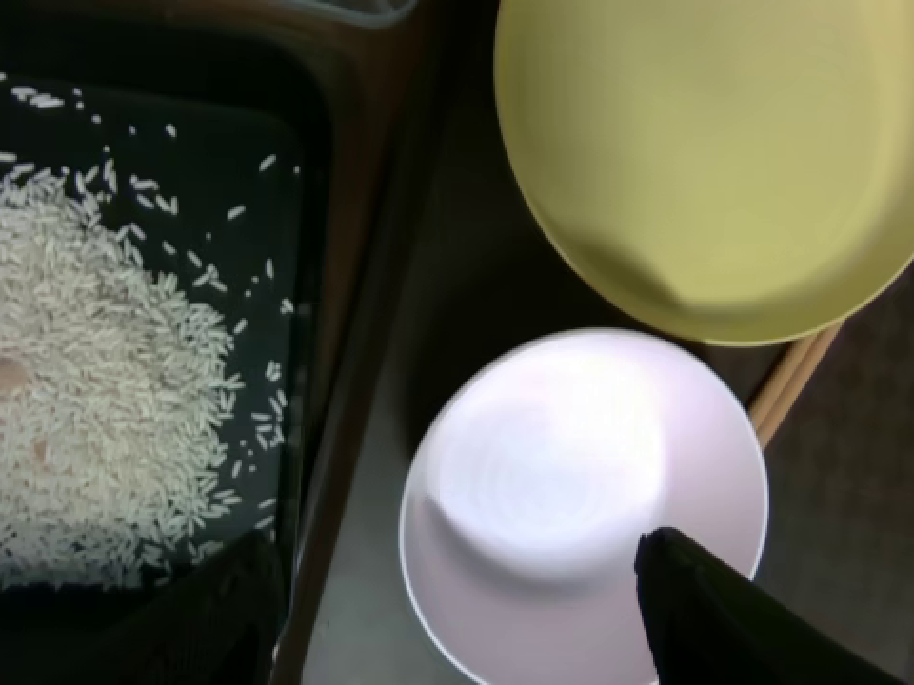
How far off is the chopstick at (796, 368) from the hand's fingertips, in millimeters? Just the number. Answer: 211
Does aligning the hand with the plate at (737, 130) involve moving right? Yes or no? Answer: Yes.
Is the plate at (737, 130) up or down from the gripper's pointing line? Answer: up
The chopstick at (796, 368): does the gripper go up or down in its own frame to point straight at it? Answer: down
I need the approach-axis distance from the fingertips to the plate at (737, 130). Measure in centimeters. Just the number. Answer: 17.9
